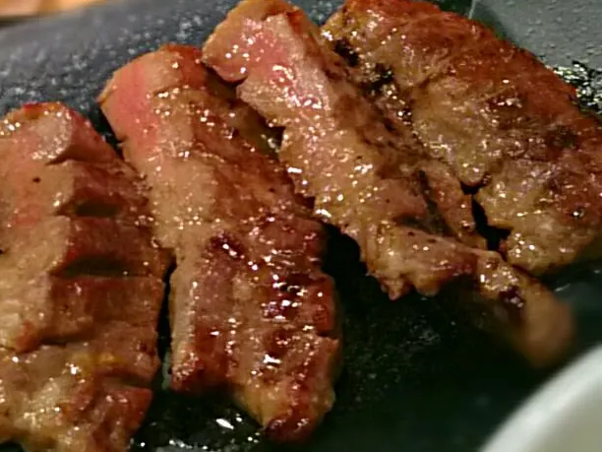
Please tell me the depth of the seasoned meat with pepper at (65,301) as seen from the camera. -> It's about 314 millimeters away.
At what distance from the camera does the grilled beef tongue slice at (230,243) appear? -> Looks like 323 millimeters.
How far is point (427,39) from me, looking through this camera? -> Roughly 343 millimeters.
